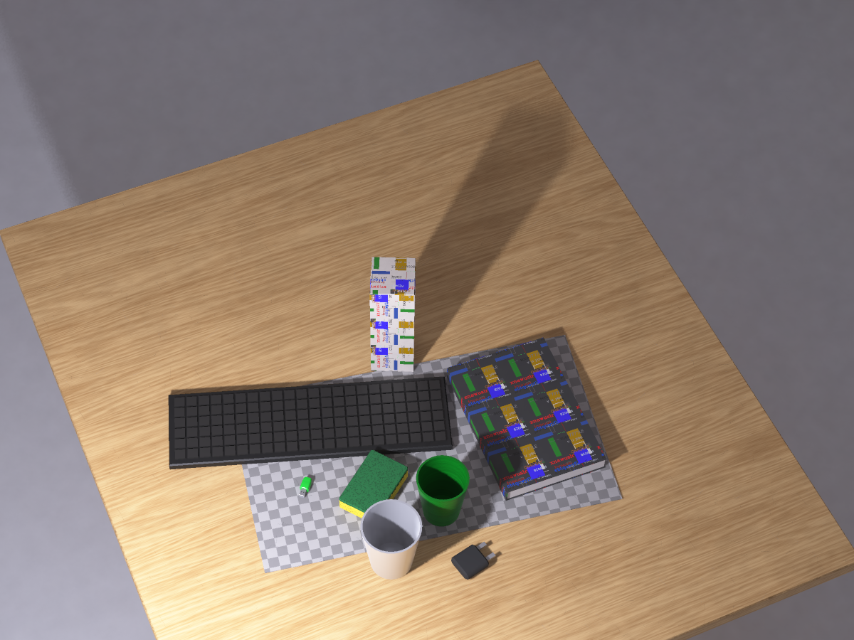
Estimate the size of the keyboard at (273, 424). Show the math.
Actual size ≈ 43.3 cm
Edges: (169, 432), (449, 412)
Size in the image = √((449 - 169)² + (432 - 412)²) = 281 px
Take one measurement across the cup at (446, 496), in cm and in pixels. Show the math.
Actual size ≈ 10.3 cm
Edges: (437, 456), (452, 522)
Size in the image = √((452 - 437)² + (522 - 456)²) = 68 px
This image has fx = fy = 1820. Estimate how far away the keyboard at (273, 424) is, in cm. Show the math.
Distance = focal length · actual size / size in the image = 1820 · 43.3 / 281 = 280.4 cm
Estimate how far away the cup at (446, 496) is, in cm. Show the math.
Distance = focal length · actual size / size in the image = 1820 · 10.3 / 68 = 275.7 cm
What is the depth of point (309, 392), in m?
2.842
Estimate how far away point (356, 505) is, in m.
2.714
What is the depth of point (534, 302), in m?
2.972
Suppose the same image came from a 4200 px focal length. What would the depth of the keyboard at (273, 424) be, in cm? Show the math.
Distance = focal length · actual size / size in the image = 4200 · 43.3 / 281 = 647.2 cm
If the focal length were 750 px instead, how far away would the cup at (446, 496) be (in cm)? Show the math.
Distance = focal length · actual size / size in the image = 750 · 10.3 / 68 = 113.6 cm
